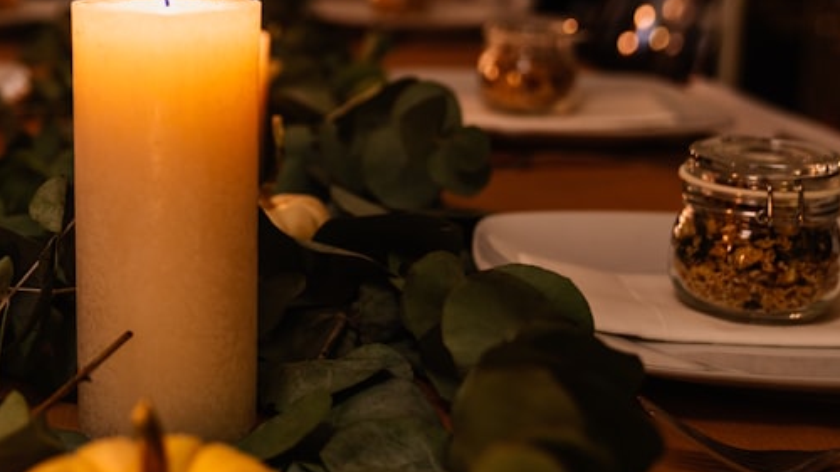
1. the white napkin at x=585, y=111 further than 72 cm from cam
Yes.
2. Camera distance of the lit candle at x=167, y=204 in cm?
85.0
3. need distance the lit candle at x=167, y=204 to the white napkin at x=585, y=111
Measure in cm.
67.4
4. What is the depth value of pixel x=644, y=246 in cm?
113.5
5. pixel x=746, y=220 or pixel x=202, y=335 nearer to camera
pixel x=202, y=335
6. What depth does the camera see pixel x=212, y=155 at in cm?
84.7
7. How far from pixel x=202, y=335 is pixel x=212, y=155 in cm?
7.0
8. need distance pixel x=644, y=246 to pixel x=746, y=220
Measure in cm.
13.7
